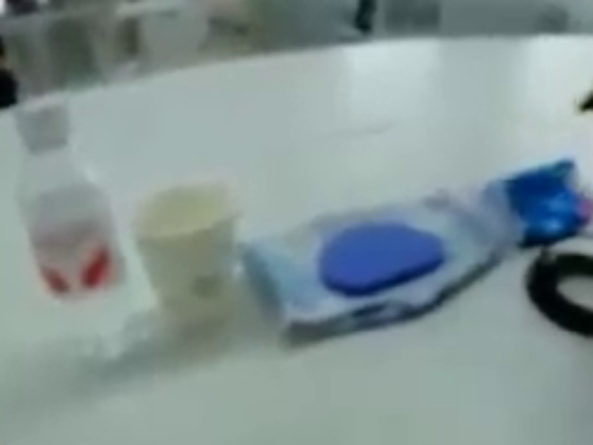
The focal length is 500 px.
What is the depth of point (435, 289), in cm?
36.6
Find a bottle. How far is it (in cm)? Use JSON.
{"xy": [67, 207], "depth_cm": 26.7}
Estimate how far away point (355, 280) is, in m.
0.37
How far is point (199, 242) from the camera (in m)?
0.31
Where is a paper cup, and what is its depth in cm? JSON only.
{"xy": [187, 221], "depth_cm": 31.7}
